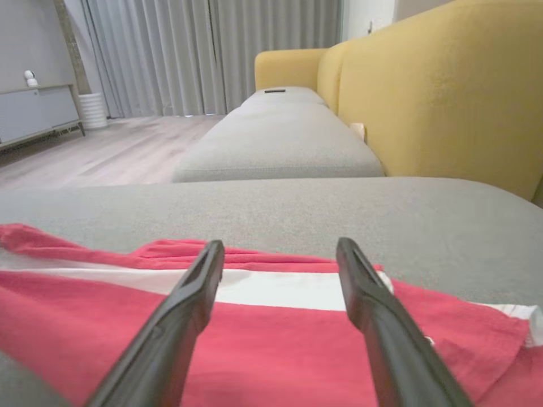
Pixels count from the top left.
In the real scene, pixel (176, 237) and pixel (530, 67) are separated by 0.7 m, point to point.
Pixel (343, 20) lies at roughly 3.2 m from the camera.
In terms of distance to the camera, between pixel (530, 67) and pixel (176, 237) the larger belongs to pixel (530, 67).
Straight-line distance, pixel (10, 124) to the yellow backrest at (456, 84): 2.8 m.
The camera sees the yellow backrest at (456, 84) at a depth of 0.5 m.
